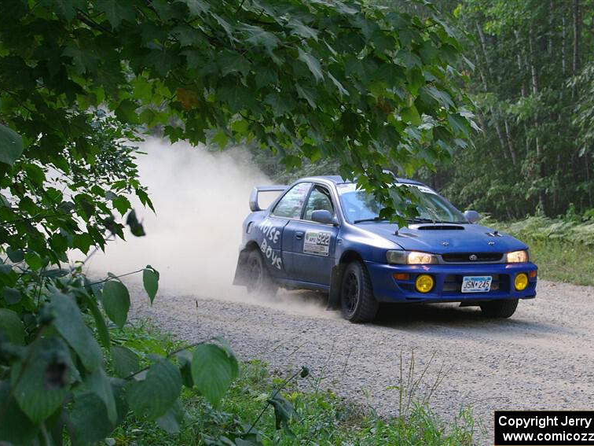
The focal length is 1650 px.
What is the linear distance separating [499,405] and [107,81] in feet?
20.7

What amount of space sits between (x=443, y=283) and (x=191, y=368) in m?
14.9

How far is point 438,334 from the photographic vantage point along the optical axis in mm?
17258

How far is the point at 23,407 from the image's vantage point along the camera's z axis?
2301 mm

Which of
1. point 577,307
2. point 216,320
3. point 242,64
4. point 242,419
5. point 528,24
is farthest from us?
point 528,24

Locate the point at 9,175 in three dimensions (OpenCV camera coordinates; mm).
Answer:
(-1116, -186, 6400)

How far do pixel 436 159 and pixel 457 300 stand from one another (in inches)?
424

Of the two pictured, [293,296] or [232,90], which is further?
[293,296]

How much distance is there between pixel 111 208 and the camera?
28.8ft

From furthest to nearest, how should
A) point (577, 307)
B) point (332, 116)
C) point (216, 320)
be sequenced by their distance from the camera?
point (577, 307), point (216, 320), point (332, 116)

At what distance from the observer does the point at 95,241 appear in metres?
7.47

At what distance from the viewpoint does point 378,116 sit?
6752 mm

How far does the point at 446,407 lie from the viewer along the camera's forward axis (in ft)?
36.6

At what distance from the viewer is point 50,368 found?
2.23 meters

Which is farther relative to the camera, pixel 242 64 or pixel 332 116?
pixel 332 116

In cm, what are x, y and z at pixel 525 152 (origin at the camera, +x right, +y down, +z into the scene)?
(706, -219, 5090)

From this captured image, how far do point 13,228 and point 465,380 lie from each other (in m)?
6.21

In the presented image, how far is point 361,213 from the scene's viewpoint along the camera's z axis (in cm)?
2054

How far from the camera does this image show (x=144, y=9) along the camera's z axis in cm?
555

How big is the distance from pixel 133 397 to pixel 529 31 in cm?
4554

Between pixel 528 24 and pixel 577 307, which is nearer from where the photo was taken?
pixel 577 307

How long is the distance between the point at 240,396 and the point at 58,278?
4702mm

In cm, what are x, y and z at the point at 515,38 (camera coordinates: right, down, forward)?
(650, -550, 4903)
